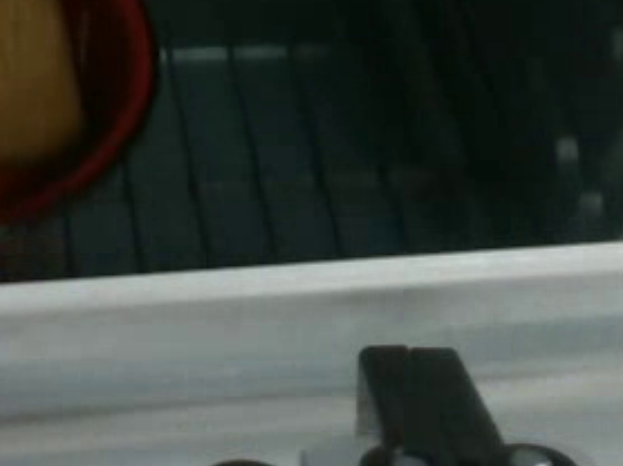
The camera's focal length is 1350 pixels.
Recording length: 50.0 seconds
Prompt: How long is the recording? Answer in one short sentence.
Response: The recording is 50.0 seconds long.

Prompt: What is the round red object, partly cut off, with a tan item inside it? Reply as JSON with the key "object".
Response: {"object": "bowl"}

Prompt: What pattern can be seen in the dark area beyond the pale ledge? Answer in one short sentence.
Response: It has a row of thin, dark, roughly parallel lines.

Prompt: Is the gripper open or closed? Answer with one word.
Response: Closed

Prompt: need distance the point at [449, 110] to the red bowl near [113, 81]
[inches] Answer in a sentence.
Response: From the point at [449, 110] to the red bowl near [113, 81] it is 5 in.

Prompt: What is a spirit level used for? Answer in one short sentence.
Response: A spirit level is used to check whether a surface is perfectly horizontal or vertical.

